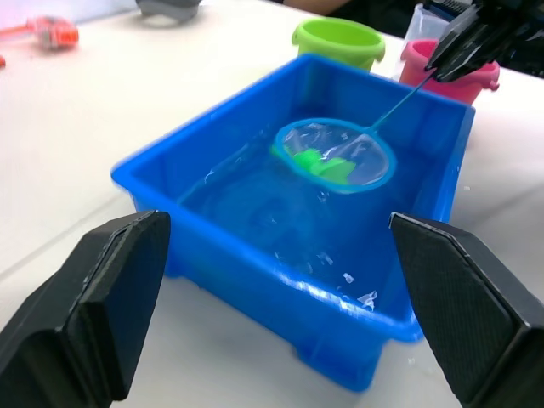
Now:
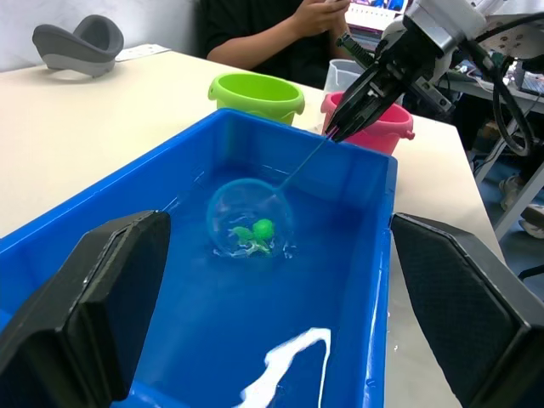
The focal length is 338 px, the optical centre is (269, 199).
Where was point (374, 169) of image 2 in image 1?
[450, 119]
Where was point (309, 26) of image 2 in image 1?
out of view
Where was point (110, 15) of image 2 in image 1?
out of view
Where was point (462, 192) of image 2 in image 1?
out of view
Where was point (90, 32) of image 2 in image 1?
out of view
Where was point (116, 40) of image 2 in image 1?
out of view
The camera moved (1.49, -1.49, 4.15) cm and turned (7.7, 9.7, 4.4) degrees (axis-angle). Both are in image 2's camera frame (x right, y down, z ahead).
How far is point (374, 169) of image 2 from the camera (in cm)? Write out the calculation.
Match in image 1: (450, 119)
Lens distortion: small
With the camera's turn undone = (450, 119) rotated by (-7.7, -9.7, -4.4) degrees = (374, 159)
Disparity in y = 159 - 169 = -10 px
Pixels from centre = 159 - 199 = -40 px
Depth = (focal length × move down - pixels from centre × move ahead) / disparity = (338 × (-1.49) - (-40) × 4.15) / (-10) = (-503.62 - (-166)) / (-10) = -337.62 / (-10) = 33.8 cm
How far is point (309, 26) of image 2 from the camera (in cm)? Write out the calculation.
Match in image 1: out of view, so can't triangulate
Depth ≈ 93.2 cm
